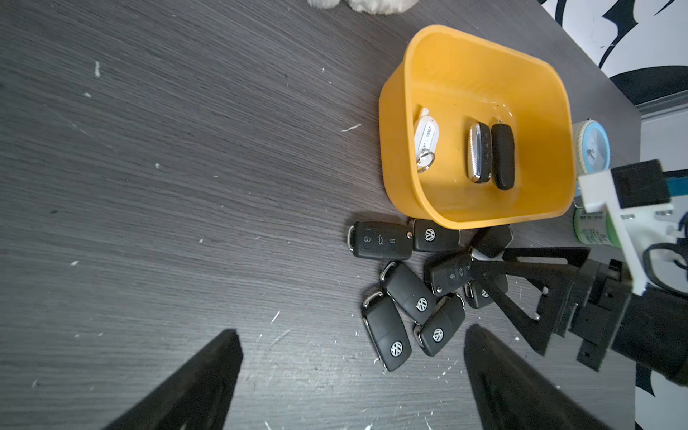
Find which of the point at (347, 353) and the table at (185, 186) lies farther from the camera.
The point at (347, 353)
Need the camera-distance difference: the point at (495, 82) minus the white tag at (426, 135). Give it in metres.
Approximately 0.050 meters
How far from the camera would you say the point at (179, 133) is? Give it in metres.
Approximately 0.180 meters
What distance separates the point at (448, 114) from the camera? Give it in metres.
Approximately 0.287 meters
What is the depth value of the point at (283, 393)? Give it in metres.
Approximately 0.198 meters
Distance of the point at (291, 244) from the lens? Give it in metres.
Approximately 0.209 meters
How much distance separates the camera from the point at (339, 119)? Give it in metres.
Approximately 0.235 meters
